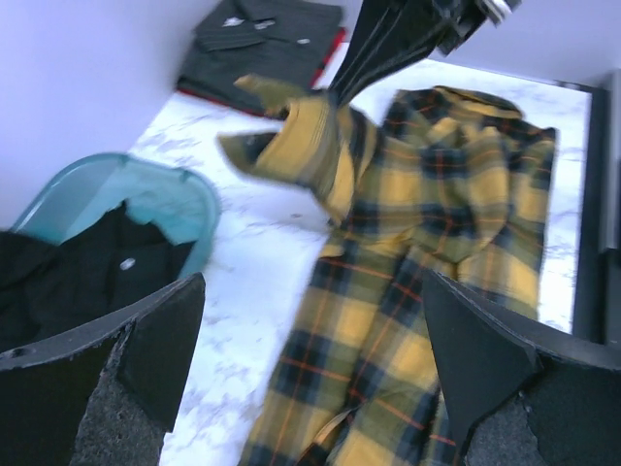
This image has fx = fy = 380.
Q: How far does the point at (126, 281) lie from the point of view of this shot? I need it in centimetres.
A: 47.3
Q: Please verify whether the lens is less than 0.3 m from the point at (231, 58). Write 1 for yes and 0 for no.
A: 0
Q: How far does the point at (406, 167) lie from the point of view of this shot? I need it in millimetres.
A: 541
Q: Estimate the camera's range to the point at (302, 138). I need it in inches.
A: 9.6
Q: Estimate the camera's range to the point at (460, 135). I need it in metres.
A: 0.593
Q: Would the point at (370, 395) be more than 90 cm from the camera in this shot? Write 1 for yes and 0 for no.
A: 0
